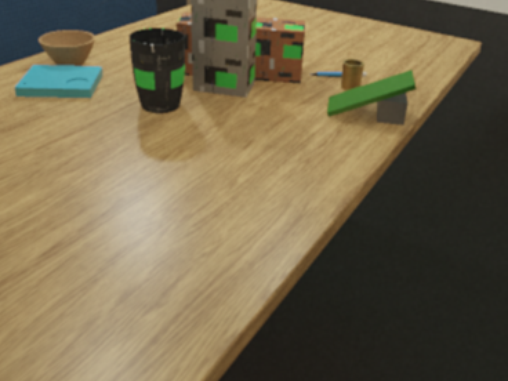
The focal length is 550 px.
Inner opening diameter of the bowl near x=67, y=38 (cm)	10.1 cm
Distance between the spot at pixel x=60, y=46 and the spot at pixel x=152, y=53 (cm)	37.2 cm
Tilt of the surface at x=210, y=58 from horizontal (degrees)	90 deg
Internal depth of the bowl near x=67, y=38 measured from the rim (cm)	5.3 cm
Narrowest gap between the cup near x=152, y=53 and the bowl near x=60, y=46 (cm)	18.9 cm
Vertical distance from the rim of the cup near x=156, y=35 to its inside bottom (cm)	12.6 cm
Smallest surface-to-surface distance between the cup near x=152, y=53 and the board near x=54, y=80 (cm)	9.3 cm
